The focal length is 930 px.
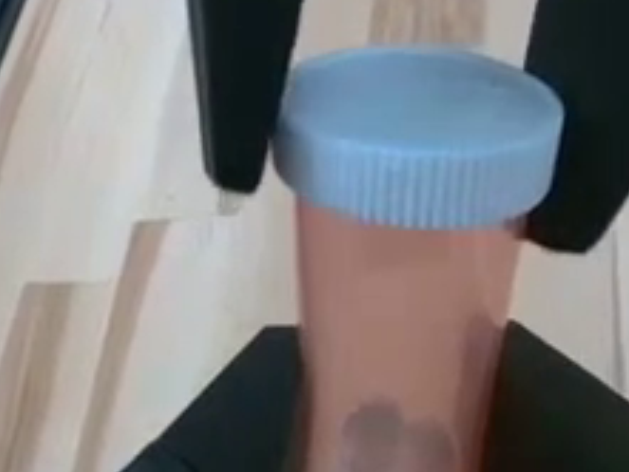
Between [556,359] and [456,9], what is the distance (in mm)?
295

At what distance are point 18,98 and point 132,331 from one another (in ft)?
0.514

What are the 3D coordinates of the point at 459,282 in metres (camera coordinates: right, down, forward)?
(0.012, 0.004, 0.079)

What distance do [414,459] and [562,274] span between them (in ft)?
0.703

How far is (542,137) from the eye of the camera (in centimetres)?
7.4

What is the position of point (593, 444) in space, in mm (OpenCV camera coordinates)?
(22, 17, 74)

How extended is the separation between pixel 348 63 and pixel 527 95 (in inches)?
0.66

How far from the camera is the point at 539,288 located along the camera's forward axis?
29.3 centimetres

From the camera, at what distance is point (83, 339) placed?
338 millimetres

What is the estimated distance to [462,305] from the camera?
8.1cm

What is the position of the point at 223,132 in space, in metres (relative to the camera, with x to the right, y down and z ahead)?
(-0.008, -0.009, 0.075)

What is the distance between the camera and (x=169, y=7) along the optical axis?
427 mm

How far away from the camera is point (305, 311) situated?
88mm

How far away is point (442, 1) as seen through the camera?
0.372 meters

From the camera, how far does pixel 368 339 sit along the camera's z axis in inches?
3.27

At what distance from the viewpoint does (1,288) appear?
1.197ft
